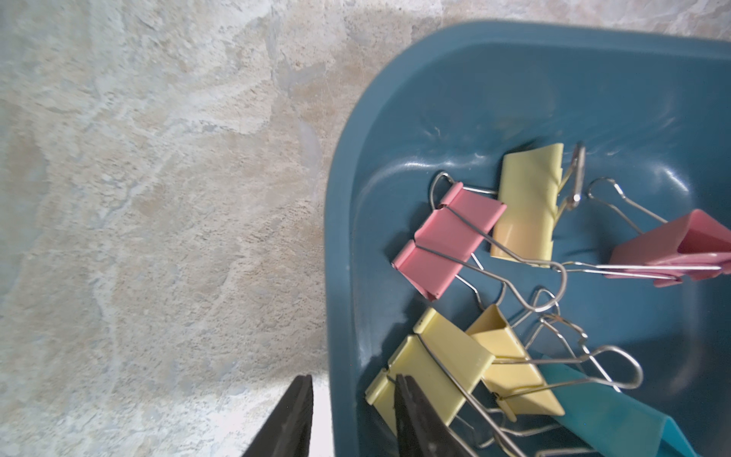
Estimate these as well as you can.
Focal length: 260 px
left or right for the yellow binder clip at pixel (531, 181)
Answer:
right
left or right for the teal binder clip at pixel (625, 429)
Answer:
right
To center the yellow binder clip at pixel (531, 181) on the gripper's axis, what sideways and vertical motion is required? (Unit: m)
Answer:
0.081 m to the right, 0.053 m up
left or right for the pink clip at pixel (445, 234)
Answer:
right
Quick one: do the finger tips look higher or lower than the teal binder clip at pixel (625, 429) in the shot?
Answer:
higher
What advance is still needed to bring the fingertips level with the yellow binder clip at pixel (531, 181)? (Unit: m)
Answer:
about 0.055 m
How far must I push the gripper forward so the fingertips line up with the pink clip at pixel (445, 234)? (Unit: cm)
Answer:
about 4.5 cm
